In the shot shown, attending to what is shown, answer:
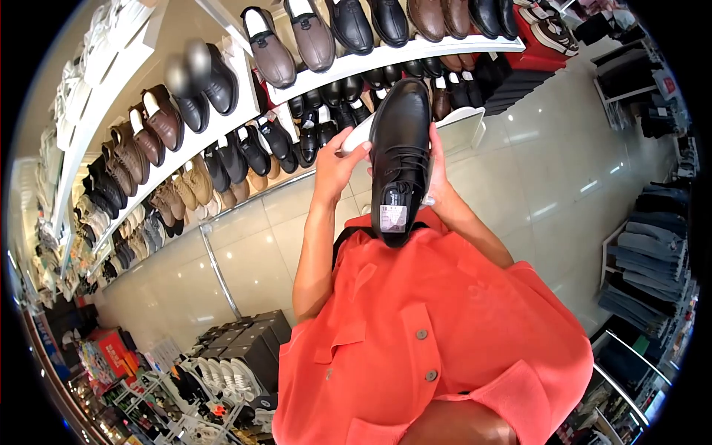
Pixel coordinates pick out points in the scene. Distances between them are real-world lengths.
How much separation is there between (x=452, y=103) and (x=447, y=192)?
36.71 inches

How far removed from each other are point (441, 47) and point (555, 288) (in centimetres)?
188.0

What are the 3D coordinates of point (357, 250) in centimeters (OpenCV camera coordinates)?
(-0.1, 4.1, 42.1)

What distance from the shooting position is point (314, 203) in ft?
1.178

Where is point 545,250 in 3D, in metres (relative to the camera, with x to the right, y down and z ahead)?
(1.425, 0.169, 1.282)

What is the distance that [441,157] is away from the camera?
34.4 cm

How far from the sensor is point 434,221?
0.472 m

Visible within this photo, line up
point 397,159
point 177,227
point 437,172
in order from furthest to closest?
point 177,227 → point 437,172 → point 397,159

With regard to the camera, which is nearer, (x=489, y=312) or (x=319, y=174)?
(x=489, y=312)

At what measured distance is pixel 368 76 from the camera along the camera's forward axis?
0.876m

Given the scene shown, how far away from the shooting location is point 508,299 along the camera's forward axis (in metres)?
0.212

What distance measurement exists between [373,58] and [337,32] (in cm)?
12.8

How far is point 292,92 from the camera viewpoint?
0.527 meters

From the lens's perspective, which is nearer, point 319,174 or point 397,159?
point 397,159

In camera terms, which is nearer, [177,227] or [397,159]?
[397,159]

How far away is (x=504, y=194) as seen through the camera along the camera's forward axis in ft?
4.309

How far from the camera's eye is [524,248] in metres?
1.245

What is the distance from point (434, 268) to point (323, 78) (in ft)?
1.790

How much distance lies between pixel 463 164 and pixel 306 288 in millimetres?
1315

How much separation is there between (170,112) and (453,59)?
122.8 cm

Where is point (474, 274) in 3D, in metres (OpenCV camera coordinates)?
(0.156, 0.062, 0.272)

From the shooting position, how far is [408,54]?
1.637ft

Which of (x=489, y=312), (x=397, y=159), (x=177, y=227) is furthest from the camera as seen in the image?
(x=177, y=227)
